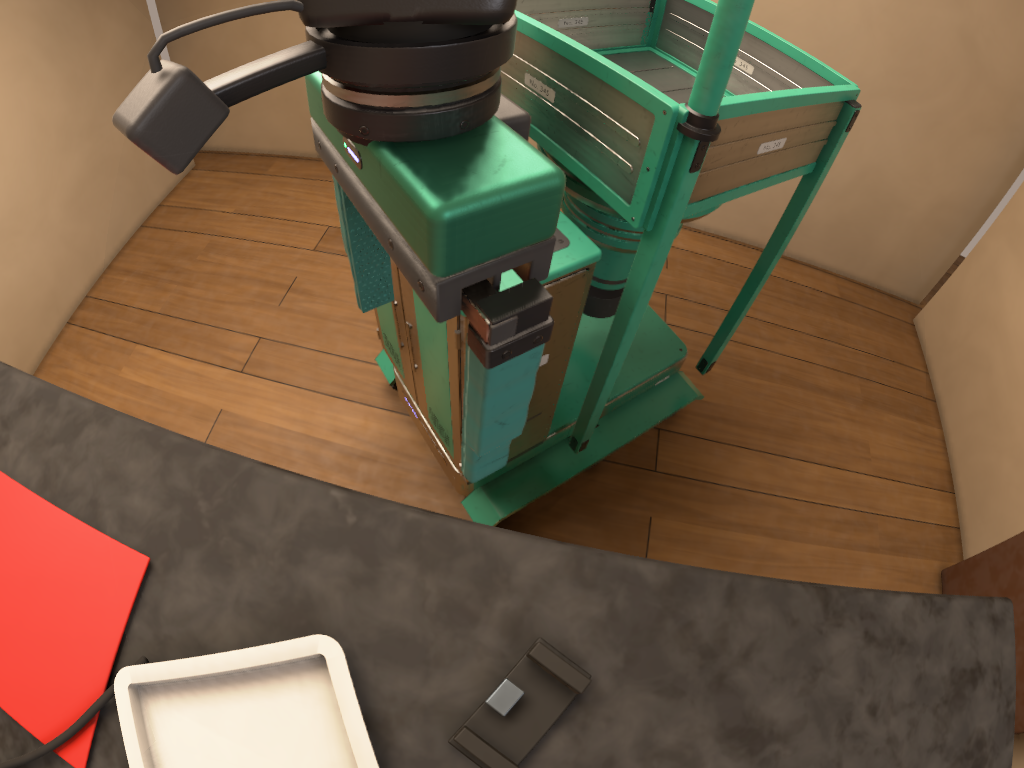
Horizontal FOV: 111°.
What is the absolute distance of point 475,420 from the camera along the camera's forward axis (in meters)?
0.221

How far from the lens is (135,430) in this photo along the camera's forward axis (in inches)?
20.46

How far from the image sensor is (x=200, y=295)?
154.5 centimetres

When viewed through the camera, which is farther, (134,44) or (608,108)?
(134,44)

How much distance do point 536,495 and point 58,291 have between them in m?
1.777

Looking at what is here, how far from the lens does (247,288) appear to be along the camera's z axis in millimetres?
1574

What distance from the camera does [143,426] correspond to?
0.525 meters

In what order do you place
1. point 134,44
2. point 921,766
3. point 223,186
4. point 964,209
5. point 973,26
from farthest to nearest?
point 223,186 → point 964,209 → point 134,44 → point 973,26 → point 921,766

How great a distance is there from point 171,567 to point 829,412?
1.740 meters

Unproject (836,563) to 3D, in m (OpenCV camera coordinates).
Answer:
(0.907, 0.502, 1.224)

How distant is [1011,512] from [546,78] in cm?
175.0

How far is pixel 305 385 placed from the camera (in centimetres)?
139.8

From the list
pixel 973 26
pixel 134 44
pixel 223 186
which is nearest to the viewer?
pixel 973 26

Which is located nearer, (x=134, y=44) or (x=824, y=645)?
(x=824, y=645)

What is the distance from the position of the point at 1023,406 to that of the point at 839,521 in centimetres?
76.1

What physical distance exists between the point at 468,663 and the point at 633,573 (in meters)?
0.183

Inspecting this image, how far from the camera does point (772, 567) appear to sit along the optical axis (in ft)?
3.985

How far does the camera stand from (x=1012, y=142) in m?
1.124

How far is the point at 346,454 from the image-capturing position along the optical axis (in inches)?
51.18

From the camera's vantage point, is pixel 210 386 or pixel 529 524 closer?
pixel 529 524

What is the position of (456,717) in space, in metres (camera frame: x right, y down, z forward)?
(-0.049, 0.297, 0.404)

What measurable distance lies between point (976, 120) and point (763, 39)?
4.149 ft

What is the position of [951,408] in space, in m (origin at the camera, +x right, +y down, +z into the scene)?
(1.624, 0.091, 1.474)
